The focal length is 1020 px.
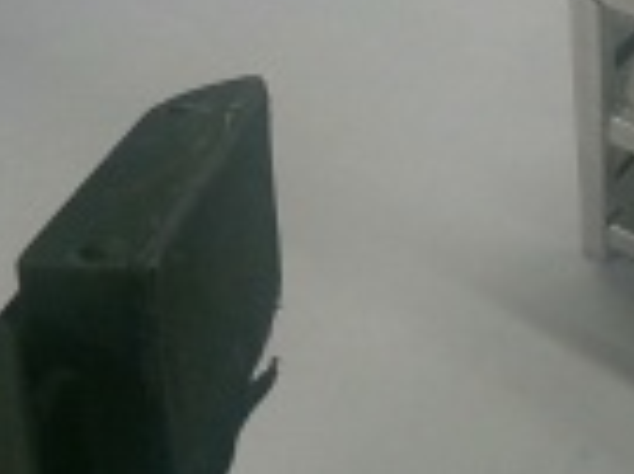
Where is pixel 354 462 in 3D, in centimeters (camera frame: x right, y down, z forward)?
(0.8, 4.0, 18.7)

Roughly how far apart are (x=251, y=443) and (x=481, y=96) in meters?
0.097

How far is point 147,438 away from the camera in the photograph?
0.252 feet

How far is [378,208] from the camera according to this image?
0.223m

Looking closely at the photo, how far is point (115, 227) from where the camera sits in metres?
0.078

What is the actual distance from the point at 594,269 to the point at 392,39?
0.088 metres

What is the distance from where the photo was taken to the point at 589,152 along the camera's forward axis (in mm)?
179

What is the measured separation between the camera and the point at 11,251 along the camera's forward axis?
0.779 ft

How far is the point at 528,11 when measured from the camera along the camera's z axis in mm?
254

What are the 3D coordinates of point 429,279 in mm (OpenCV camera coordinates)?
(24, 8, 208)

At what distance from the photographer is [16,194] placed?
248 mm

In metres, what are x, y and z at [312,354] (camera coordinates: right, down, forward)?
(0.000, 0.023, 0.203)

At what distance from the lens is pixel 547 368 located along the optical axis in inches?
7.46

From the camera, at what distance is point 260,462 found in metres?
0.191
